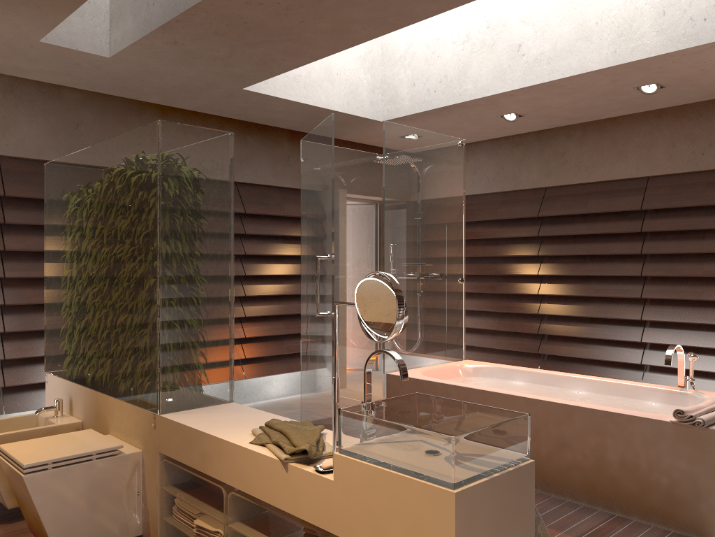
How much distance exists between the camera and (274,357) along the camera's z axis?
19.6ft

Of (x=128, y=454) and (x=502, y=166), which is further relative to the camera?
(x=502, y=166)

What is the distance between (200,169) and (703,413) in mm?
2489

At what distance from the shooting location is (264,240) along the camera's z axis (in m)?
5.87

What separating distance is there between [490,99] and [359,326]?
82.8 inches

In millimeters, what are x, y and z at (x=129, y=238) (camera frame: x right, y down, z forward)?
(-1003, -131, 2724)

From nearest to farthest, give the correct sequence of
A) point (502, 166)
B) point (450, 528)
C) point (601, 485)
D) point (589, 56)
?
point (450, 528)
point (601, 485)
point (589, 56)
point (502, 166)

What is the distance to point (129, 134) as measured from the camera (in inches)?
107

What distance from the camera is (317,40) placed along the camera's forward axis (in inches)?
139

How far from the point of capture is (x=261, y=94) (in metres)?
4.62

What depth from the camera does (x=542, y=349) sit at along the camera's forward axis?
600 cm

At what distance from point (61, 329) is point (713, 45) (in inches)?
158

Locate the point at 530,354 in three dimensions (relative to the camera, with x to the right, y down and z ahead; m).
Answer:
(1.72, 0.86, 6.17)

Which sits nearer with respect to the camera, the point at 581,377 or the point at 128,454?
the point at 128,454

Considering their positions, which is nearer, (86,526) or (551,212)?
(86,526)

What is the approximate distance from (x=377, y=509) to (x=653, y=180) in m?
4.72

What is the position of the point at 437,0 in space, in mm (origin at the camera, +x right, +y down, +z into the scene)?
(387, -1296, 2996)

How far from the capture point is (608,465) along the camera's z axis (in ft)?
10.0

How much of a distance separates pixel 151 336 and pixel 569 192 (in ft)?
14.8

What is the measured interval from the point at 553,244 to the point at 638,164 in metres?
1.04

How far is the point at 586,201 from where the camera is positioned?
5723mm

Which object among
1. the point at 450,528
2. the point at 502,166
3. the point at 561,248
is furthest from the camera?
the point at 502,166

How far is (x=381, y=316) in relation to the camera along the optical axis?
160 centimetres
